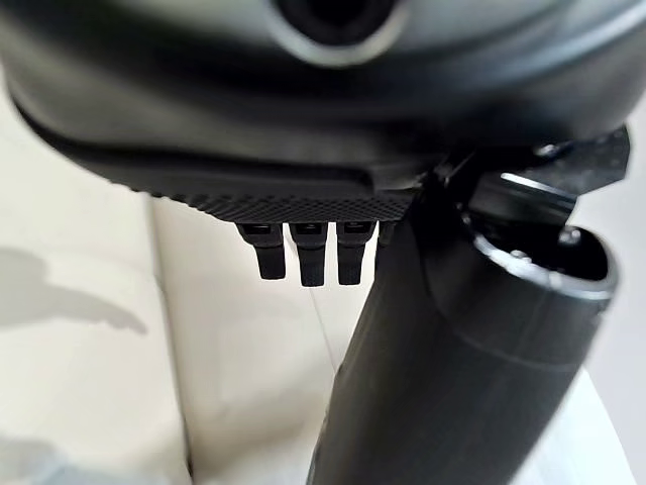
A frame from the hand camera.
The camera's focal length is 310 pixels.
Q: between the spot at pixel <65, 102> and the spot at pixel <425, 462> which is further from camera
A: The spot at pixel <425, 462>
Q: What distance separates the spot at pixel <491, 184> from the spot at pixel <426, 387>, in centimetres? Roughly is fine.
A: 5 centimeters
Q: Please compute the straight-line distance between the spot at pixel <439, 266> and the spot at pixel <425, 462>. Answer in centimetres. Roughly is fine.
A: 5 centimeters
